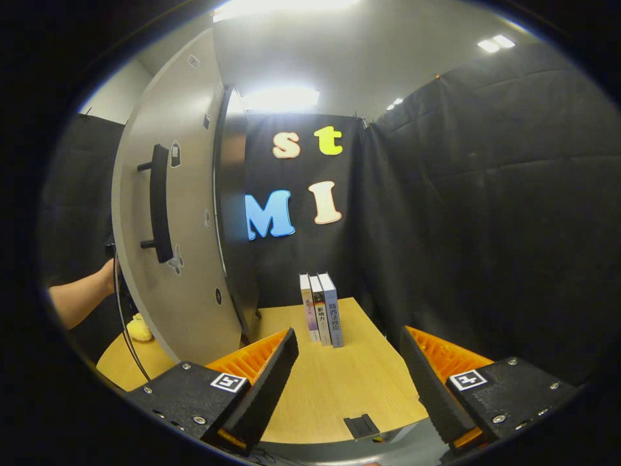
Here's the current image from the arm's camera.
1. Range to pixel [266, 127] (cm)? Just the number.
128.5
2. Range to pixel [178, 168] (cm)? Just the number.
27.5
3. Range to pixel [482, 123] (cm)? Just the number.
43.2
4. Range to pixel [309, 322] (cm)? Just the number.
60.5
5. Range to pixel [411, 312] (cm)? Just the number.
85.7
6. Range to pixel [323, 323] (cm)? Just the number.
57.4
